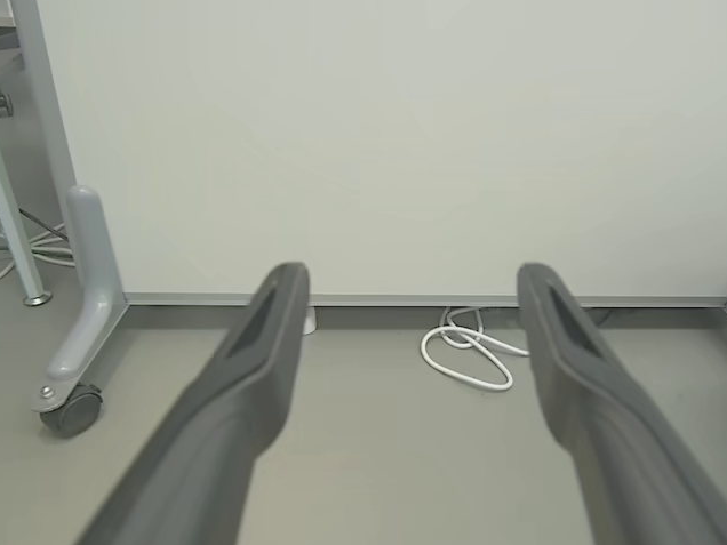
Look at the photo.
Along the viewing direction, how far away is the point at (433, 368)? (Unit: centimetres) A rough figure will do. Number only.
81

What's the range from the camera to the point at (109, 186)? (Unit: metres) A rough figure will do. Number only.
0.74

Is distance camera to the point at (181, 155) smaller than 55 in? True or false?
true

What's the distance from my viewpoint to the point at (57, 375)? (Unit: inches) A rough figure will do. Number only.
28

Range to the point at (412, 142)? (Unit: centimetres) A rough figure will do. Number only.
69

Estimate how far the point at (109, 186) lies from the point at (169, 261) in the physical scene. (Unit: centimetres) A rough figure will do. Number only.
12

